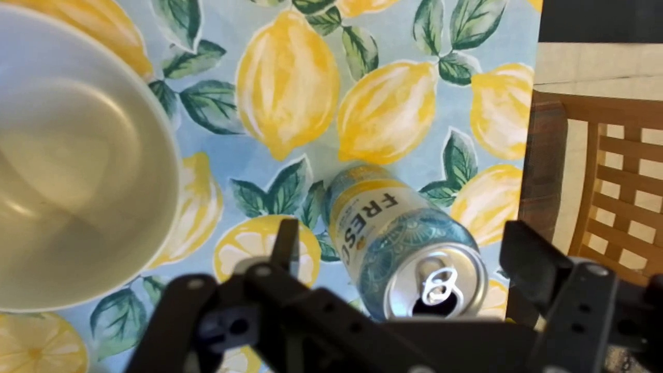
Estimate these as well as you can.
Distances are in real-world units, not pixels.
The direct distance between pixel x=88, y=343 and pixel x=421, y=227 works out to 26 cm.
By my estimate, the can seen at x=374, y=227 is 19 cm from the camera.
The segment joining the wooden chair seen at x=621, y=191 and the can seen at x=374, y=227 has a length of 65 cm.
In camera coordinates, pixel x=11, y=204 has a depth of 22 cm.
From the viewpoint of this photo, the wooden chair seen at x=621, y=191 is 64 cm away.
